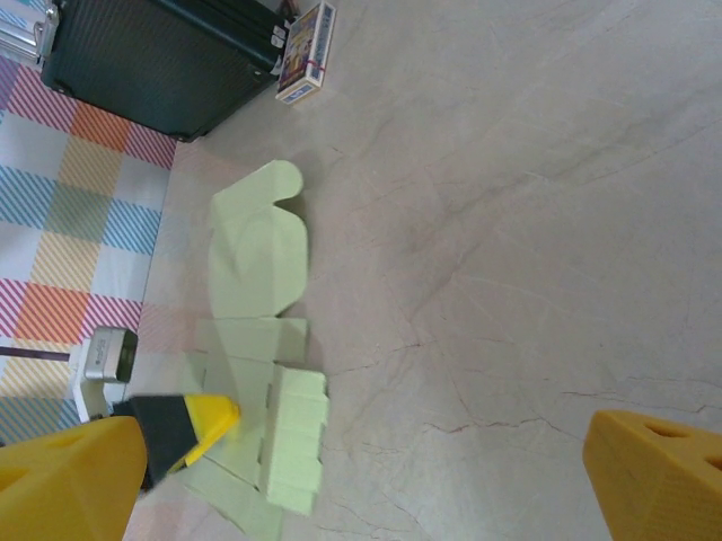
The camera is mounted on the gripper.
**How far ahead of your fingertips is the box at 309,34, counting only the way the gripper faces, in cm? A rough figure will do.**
43 cm

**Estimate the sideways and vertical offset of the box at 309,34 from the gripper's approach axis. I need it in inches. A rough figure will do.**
left: 2 in and up: 4 in

